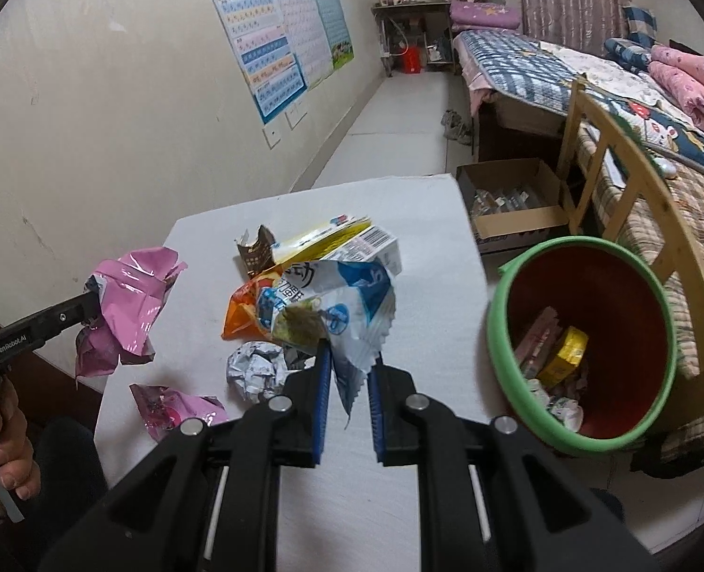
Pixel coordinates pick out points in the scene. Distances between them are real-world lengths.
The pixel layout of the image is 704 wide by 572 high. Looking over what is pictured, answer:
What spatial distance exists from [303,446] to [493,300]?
250mm

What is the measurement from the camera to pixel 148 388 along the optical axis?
27.2 cm

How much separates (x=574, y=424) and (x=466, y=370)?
24.7 cm

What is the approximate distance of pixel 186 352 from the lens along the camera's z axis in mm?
331

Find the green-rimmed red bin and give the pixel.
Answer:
(496,318)

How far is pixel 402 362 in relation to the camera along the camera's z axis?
0.272 meters

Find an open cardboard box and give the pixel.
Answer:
[511, 205]

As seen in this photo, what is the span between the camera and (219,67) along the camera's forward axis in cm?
63.8

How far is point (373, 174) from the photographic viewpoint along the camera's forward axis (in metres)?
1.234

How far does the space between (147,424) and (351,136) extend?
5.346ft

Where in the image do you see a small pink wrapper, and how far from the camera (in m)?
(176,405), 0.251 m

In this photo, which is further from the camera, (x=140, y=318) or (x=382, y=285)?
(x=140, y=318)

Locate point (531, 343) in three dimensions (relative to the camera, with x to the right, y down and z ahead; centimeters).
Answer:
(26.3, 8.7, 36.2)

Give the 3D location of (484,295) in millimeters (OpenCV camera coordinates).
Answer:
(143, 11, 292)

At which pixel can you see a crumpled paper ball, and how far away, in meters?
(256, 368), 0.248 meters

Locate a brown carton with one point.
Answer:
[256, 254]

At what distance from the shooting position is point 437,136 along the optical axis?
1331 mm

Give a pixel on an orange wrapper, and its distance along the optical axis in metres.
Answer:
[240, 316], 0.311 metres

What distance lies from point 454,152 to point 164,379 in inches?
54.50

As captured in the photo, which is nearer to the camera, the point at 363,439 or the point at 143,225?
the point at 363,439

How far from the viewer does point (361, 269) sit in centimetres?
12.3

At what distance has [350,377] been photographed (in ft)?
0.341

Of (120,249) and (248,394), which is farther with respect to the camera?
(120,249)
